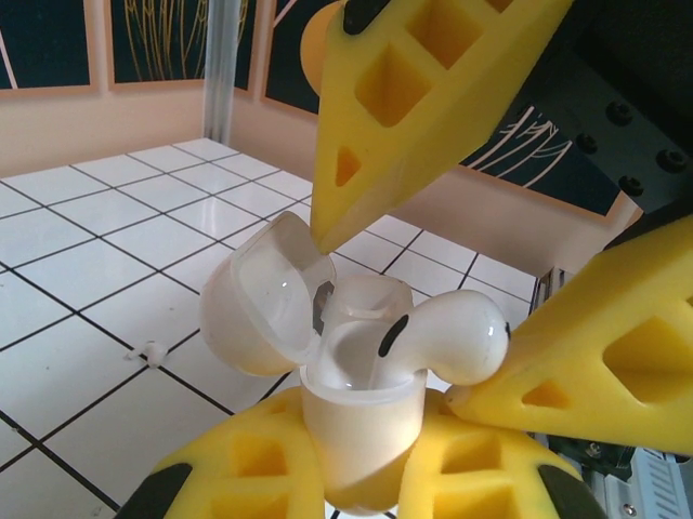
Looking through the camera, the surface at (72, 111) is about 64 cm away.
The range from the camera to the lid seen at (255, 314) is 6 cm.
In this image, the depth of the white earbud seen at (449, 335) is roughly 6 cm.
Comparing the surface at (265, 336) and the surface at (578, 244), the smaller distance from the camera belongs to the surface at (265, 336).
From the viewpoint of this photo, the white charging case seen at (344, 416) is 6 cm away.
Going straight from the white charging case seen at (344, 416) to the lid seen at (255, 314) covers 2 cm.
